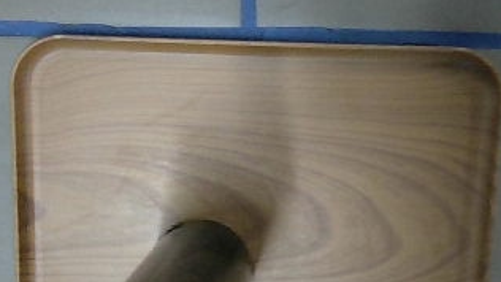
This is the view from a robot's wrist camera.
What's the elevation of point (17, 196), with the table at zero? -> Its height is 0.0 cm.
